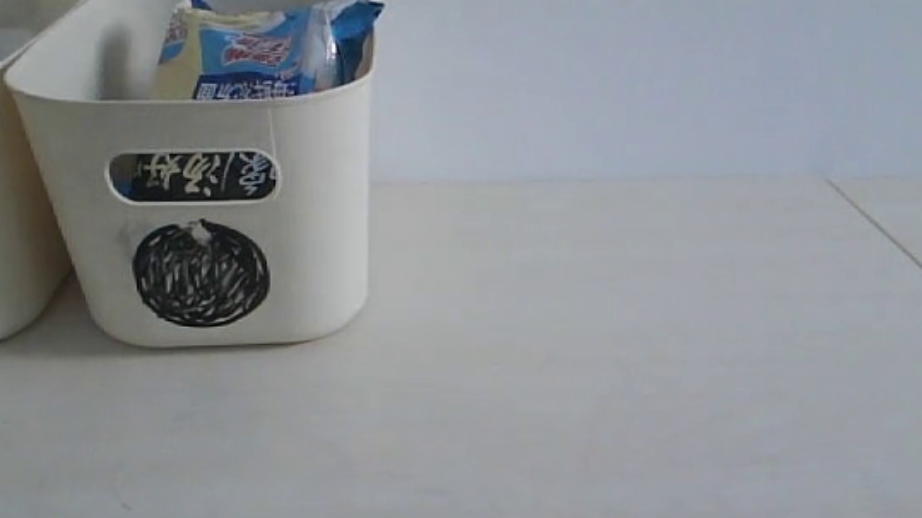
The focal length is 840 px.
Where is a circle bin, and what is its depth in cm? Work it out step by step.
Pixel: (269, 270)
Edges: (41, 170), (368, 170)
Size in the image = 368 - 41 = 327 px
Real size ~ 15.6 cm
Depth = focal length * real size / size in the image = 840 * 15.6 / 327 = 40.1 cm
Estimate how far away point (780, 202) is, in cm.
63.9
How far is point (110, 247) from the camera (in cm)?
42.3
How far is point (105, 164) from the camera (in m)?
0.394
